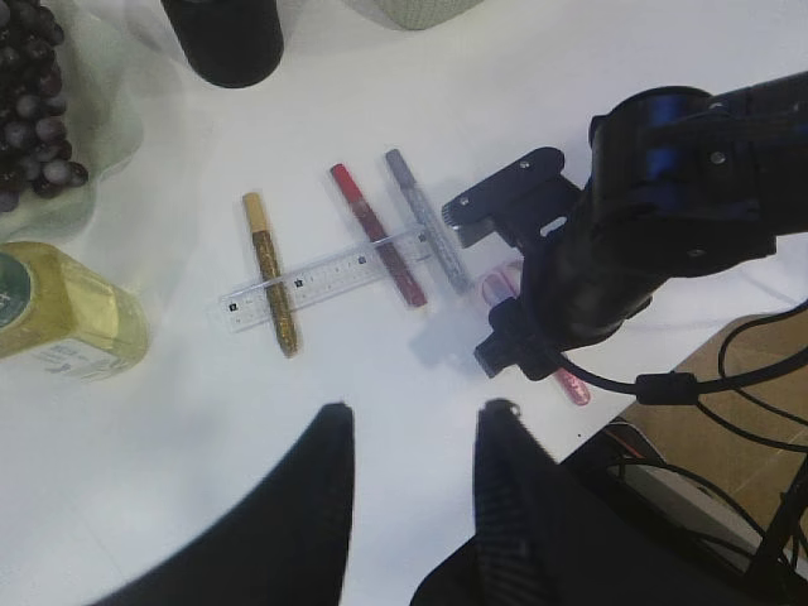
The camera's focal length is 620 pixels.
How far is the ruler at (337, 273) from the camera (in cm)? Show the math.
Physical size ≈ 16.5 cm
Edges: (224, 316), (429, 240)
Size in pixels = √((429 - 224)² + (316 - 240)²) = 219 px
Depth = focal length · physical size / size in pixels = 620 · 16.5 / 219 = 46.7 cm
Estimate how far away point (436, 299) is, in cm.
47.8
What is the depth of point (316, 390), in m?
0.455
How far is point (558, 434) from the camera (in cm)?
46.1
